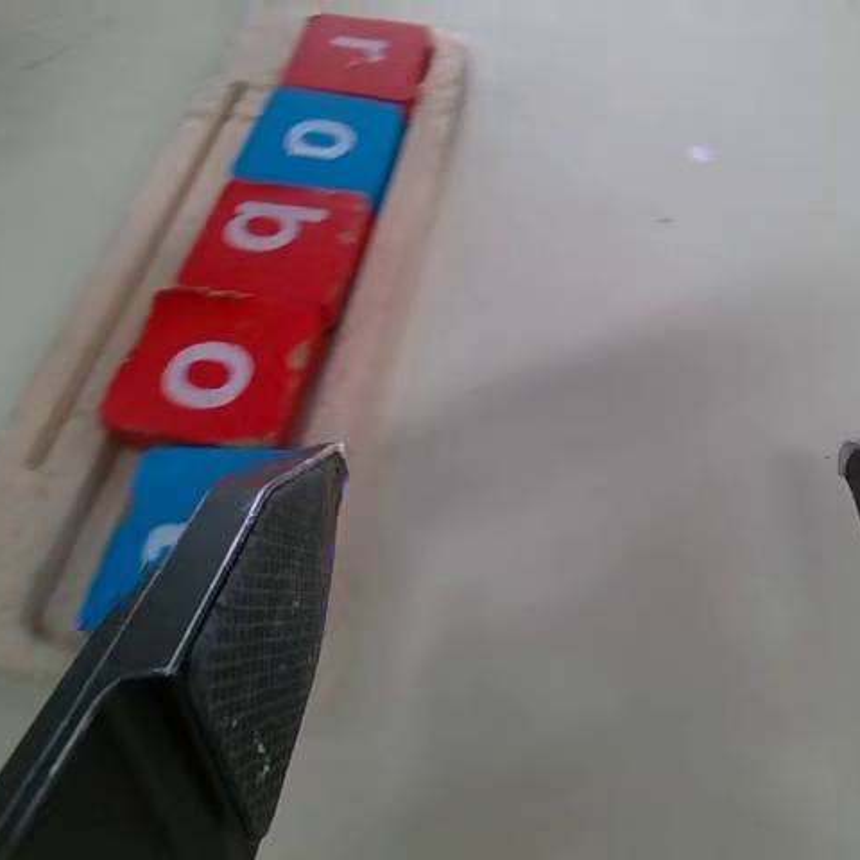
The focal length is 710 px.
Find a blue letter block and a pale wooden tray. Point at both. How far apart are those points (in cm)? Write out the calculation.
Blue letter block: at (326, 142), depth ≈ 16.0 cm
Pale wooden tray: at (13, 565), depth ≈ 11.5 cm
Offset across the image ≈ 9.7 cm
Depth offset = 16.0 - 11.5 = 4.5 cm
Total distance = √(offset across the image² + depth offset²) = √(9.7² + 4.5²) = 10.7 cm
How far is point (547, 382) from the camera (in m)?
0.14
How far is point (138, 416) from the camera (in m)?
0.12
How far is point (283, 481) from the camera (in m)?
0.08
